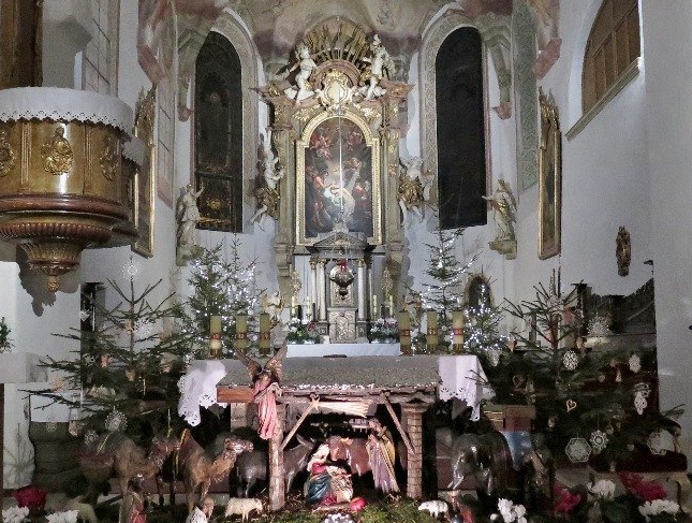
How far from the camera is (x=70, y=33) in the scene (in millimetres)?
8544

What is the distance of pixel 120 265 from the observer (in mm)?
12214

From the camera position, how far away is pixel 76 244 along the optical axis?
7.17 m

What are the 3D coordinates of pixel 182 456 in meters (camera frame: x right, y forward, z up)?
(-1.11, 5.64, -1.33)

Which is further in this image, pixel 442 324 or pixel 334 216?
pixel 334 216

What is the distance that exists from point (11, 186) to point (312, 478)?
11.1 feet

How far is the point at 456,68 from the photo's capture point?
735 inches

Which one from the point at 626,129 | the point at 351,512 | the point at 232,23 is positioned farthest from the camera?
the point at 232,23

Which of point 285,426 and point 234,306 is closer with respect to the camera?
point 285,426

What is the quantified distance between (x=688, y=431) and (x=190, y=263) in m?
10.8

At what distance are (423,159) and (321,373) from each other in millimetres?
13553

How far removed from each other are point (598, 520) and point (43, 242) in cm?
492

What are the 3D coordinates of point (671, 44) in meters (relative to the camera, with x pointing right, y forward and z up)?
(3.23, 8.28, 2.15)

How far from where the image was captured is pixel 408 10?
750 inches

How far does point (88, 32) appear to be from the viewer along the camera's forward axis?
875 cm

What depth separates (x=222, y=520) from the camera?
18.3 ft

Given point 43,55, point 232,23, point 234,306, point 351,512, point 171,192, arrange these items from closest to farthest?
point 351,512, point 43,55, point 234,306, point 171,192, point 232,23

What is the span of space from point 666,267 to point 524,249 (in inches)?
290

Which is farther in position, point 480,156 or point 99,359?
point 480,156

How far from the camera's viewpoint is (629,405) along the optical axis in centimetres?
604

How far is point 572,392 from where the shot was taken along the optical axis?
5620 mm

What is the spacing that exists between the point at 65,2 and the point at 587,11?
7.36 meters

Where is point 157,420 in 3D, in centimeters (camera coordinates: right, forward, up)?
(-140, 615, -118)
